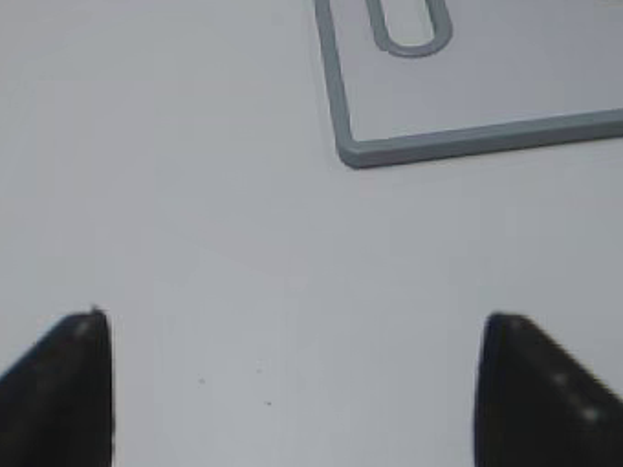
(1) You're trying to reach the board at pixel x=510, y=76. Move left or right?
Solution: Right.
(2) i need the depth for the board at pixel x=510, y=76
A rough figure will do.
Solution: 43 cm.
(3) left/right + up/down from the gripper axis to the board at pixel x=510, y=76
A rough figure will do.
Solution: Right by 11 cm / down by 5 cm.
